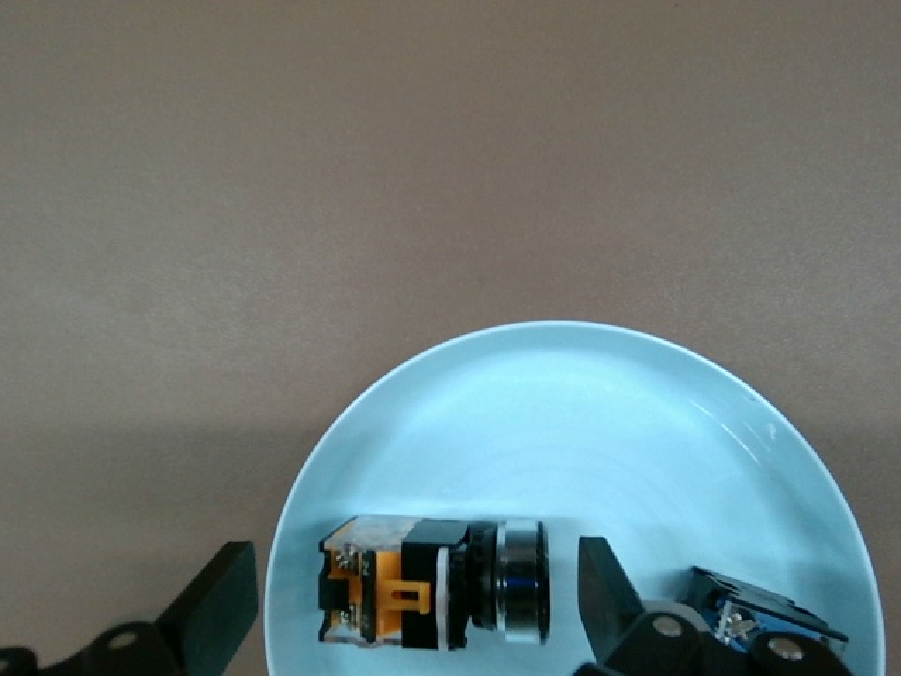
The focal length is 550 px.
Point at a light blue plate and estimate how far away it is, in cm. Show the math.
Pixel: (589, 428)
Edges: (289, 498), (842, 498)
Span in the image = 842 - 289 = 553 px
Physical span ~ 16.8 cm
Distance = focal length * physical span / span in the image = 550 * 16.8 / 553 = 16.7 cm
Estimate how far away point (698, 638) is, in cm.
10.1
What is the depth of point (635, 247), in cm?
18.6
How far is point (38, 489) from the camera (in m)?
0.20
